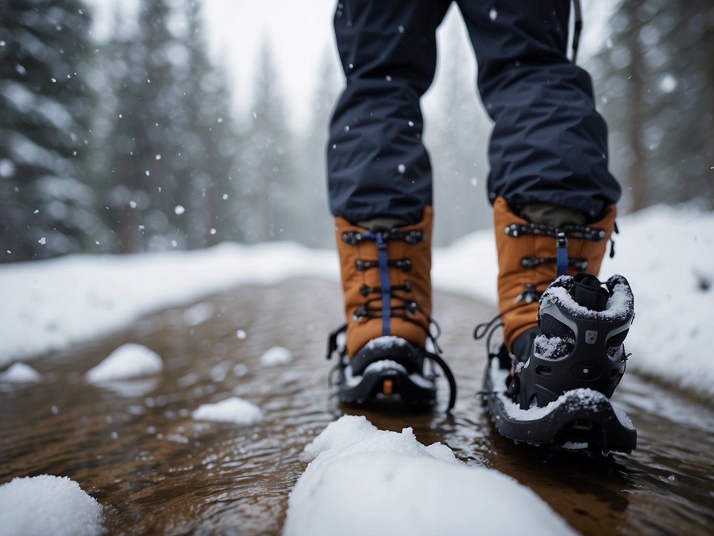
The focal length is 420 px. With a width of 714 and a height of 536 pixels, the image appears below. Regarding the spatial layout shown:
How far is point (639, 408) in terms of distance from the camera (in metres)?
1.42

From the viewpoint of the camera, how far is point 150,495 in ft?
2.72

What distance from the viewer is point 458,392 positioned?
148 centimetres

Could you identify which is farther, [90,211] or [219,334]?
[90,211]

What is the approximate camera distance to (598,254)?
107 centimetres

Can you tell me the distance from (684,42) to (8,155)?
1630 centimetres

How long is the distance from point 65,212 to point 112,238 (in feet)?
24.1

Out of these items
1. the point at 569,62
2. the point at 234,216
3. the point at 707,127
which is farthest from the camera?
the point at 234,216

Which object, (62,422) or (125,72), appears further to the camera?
(125,72)

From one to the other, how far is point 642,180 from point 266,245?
18.9 meters

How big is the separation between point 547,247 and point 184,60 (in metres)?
22.4

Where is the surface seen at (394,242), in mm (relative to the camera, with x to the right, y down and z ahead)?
(116, -77, 1274)

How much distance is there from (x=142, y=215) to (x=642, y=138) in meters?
18.7

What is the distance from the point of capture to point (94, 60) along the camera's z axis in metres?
11.9

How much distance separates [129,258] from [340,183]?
610 inches

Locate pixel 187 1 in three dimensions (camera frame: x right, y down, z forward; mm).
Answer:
(-7805, -12224, 19237)

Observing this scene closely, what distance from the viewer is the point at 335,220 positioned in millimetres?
1382

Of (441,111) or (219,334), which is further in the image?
(441,111)

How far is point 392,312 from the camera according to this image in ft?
4.14

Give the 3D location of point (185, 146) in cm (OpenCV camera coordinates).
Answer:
(-829, -585, 2019)

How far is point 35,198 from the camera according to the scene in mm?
11571

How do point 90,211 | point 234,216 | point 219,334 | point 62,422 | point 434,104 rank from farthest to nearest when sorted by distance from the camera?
point 434,104 → point 234,216 → point 90,211 → point 219,334 → point 62,422

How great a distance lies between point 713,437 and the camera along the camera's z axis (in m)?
1.14
